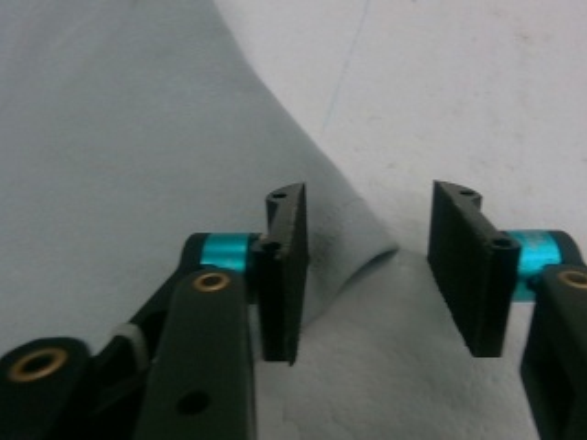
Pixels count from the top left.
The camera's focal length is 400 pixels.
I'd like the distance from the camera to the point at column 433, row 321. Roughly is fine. The point at column 433, row 321 appears at a camera distance of 10 cm.
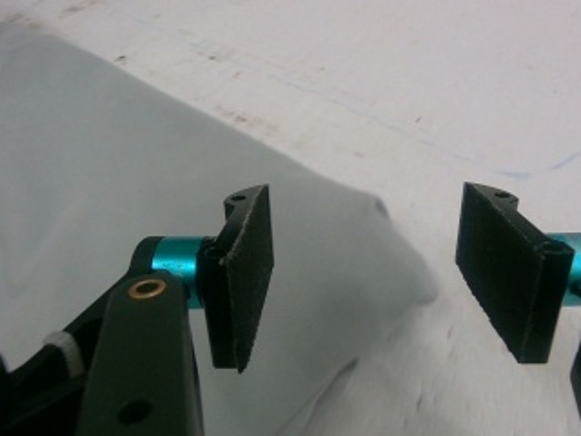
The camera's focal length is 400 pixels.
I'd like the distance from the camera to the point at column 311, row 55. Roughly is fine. The point at column 311, row 55 appears at a camera distance of 26 cm.
